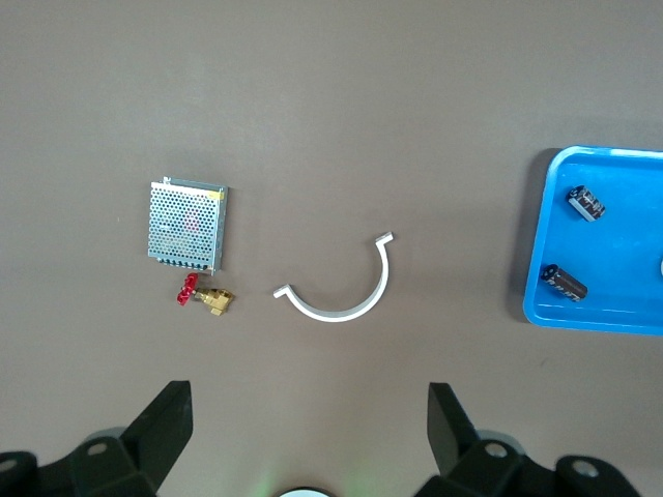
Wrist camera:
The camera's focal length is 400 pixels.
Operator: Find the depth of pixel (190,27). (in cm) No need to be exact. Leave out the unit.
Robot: 55
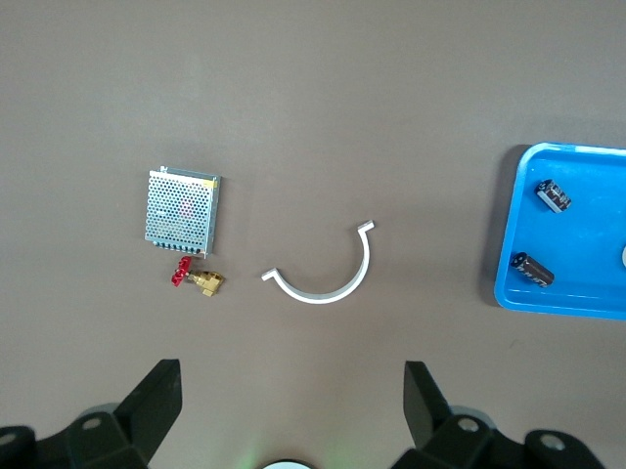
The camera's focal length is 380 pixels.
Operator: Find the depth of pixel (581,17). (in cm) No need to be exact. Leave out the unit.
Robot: 54
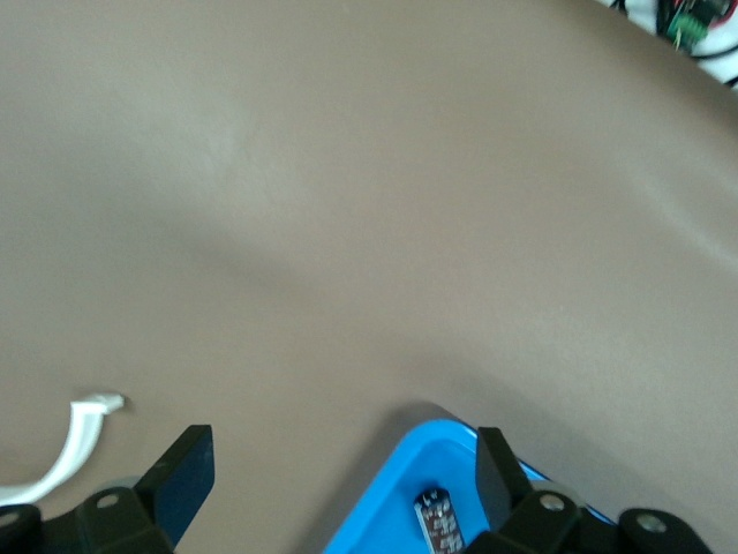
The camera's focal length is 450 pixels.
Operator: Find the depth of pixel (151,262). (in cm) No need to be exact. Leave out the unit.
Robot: 37
